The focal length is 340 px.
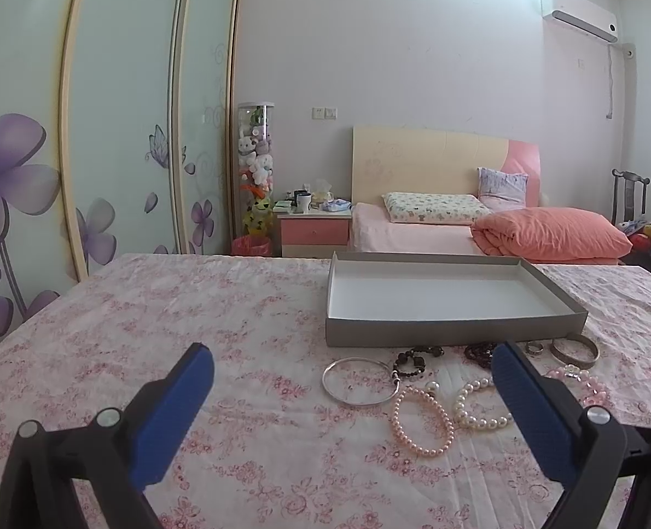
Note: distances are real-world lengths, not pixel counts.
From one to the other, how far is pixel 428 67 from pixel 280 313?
2.334 meters

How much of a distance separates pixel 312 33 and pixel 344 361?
2400 mm

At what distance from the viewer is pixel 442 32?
6.333ft

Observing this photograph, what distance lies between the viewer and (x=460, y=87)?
6.825 ft

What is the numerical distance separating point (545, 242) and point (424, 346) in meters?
1.146

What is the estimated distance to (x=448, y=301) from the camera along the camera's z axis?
1.433 ft

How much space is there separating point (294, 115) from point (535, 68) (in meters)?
1.976

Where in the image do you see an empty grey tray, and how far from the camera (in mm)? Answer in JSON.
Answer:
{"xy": [457, 332], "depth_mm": 333}

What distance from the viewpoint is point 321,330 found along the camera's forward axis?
0.380 m

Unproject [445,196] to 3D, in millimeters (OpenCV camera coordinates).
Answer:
(824, -473, 2192)

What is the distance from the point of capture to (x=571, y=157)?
220.3 centimetres

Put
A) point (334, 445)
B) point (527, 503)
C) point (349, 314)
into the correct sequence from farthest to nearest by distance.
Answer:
point (349, 314), point (334, 445), point (527, 503)

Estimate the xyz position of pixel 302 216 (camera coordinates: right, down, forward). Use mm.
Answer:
(-144, -297, 2095)

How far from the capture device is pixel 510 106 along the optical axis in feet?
6.892

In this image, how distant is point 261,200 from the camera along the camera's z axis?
7.319 ft

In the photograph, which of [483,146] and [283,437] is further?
[483,146]

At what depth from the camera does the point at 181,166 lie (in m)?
1.514

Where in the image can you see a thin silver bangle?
(358, 382)

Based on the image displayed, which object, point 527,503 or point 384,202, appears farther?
point 384,202

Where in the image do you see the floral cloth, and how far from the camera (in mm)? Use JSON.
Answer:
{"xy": [191, 333], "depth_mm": 363}

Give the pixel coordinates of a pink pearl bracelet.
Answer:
[422,422]
